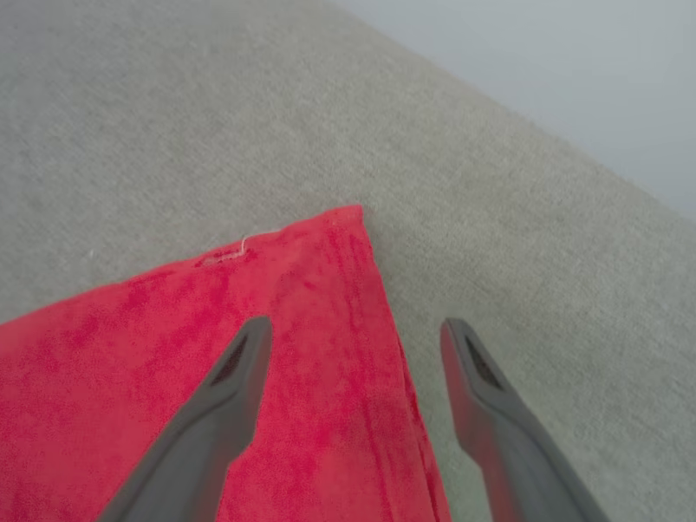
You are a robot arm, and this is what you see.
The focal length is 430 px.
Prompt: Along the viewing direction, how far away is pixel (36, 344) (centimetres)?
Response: Approx. 18.9 cm.

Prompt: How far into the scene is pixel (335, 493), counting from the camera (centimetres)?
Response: Approx. 17.3 cm.

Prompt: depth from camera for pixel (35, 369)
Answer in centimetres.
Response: Approx. 18.5 cm.

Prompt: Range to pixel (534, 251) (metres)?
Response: Approx. 0.214 m.

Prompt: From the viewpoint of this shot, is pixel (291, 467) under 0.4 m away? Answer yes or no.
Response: Yes.

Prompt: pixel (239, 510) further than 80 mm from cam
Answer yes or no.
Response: Yes.

